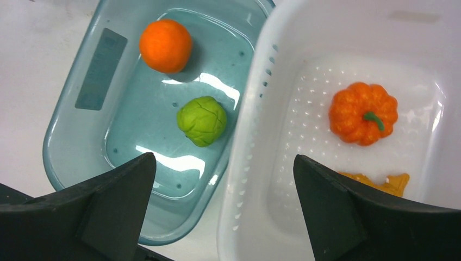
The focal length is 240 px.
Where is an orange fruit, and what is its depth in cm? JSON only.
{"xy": [166, 45], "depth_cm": 31.4}
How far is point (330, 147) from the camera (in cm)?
34.7
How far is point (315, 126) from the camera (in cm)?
35.1
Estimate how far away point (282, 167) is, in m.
0.360
